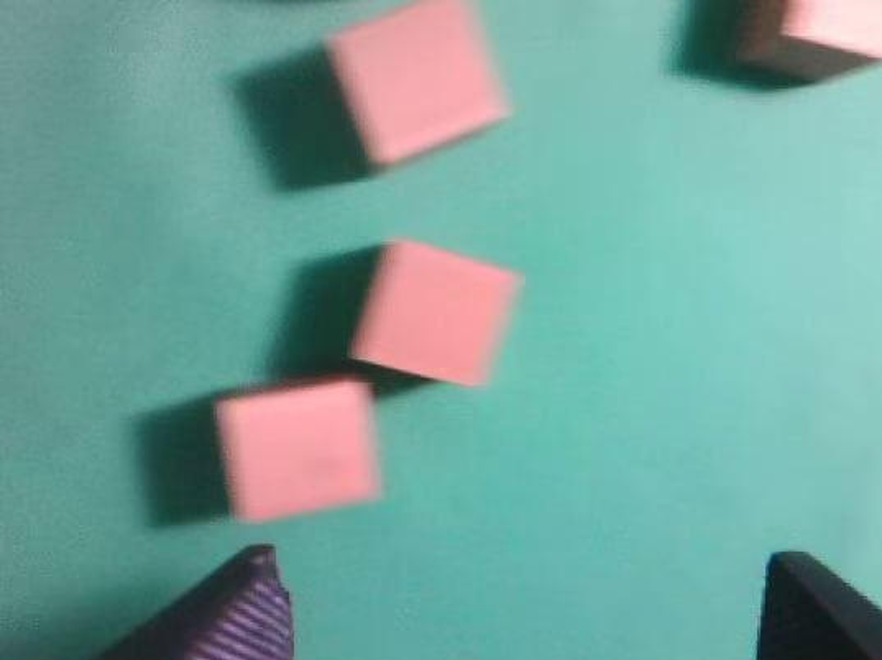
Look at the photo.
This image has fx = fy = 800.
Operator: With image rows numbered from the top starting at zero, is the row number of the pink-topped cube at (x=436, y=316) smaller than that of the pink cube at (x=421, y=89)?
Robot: no
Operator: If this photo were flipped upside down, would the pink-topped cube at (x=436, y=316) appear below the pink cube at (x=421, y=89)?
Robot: no
